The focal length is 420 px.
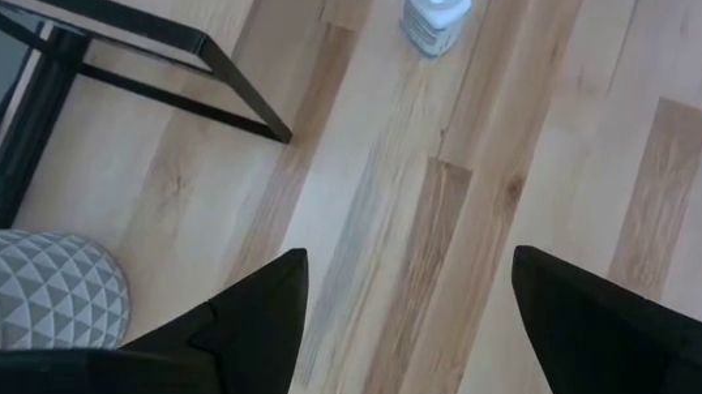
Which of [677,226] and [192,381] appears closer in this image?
[192,381]

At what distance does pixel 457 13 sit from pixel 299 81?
0.144 m

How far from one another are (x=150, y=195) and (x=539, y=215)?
0.330 metres

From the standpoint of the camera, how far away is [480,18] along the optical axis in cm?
36.5

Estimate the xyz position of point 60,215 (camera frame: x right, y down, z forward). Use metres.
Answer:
(-0.249, 0.016, 0.372)

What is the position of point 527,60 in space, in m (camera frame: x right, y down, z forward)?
(0.154, -0.119, 0.359)

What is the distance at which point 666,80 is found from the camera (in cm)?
34.9

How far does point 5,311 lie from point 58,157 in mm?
180

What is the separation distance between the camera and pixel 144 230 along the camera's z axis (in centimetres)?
36.7

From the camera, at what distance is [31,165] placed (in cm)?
37.3

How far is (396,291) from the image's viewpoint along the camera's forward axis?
34.8cm

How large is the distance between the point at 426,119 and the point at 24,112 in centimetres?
34.0

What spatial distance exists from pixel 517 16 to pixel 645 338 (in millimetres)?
368

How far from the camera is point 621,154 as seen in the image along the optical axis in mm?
346

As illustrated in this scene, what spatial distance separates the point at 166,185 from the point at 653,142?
1.370 feet

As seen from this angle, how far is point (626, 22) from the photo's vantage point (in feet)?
1.168

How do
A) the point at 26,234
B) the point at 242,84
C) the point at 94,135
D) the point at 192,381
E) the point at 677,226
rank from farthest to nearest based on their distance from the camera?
the point at 94,135 → the point at 677,226 → the point at 26,234 → the point at 242,84 → the point at 192,381

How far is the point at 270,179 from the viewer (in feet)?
1.193

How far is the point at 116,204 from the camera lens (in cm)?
37.0

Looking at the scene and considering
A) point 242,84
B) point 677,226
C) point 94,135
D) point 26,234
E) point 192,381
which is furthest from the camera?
point 94,135

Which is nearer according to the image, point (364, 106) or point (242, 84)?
point (242, 84)

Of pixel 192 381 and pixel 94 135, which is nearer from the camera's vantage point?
pixel 192 381

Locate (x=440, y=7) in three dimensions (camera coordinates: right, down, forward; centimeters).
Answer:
(6.3, -13.4, 29.3)
